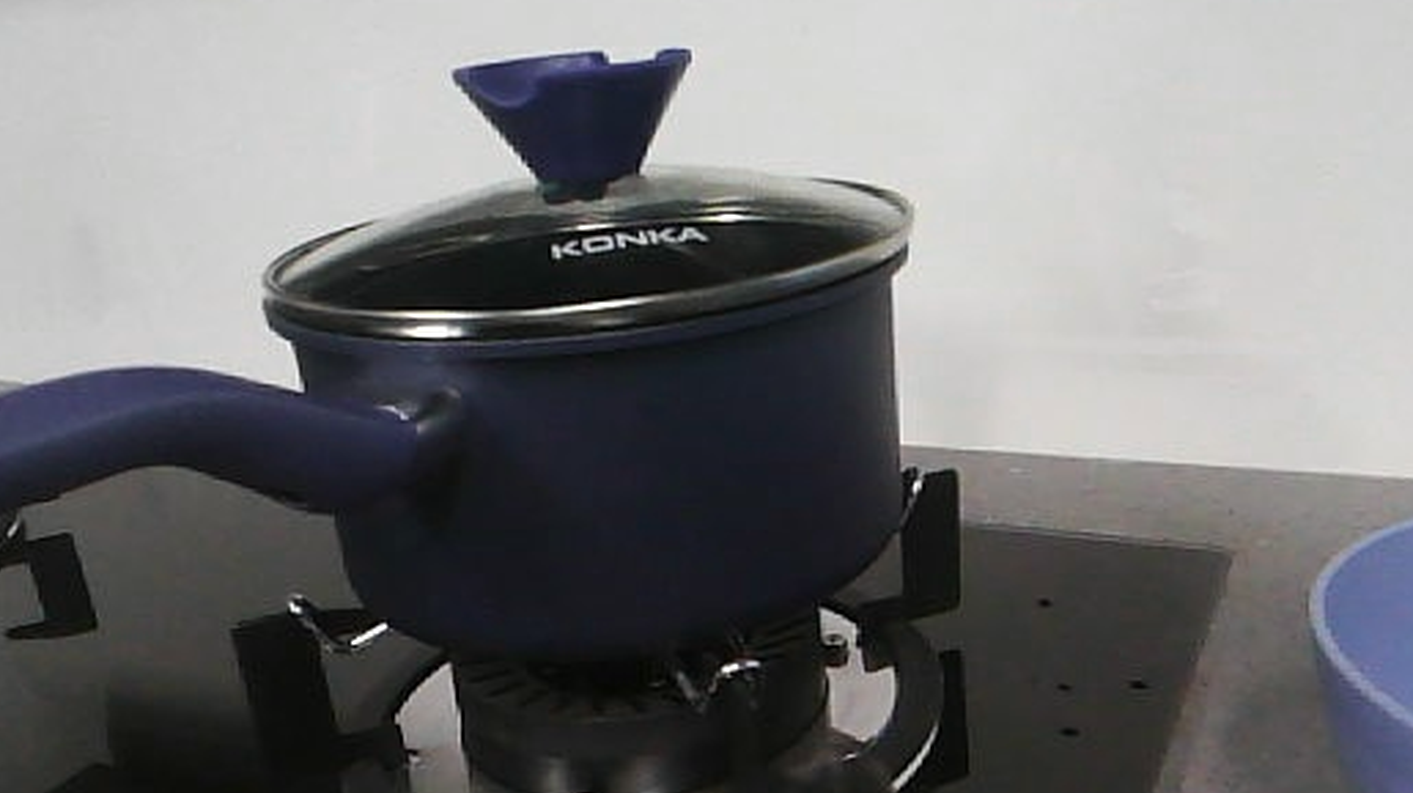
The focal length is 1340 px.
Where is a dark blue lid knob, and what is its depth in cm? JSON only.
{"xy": [577, 116], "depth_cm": 32.7}
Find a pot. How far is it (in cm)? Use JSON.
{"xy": [588, 426], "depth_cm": 30.0}
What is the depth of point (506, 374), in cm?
29.4
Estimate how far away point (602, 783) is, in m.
0.357
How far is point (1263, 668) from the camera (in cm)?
43.2
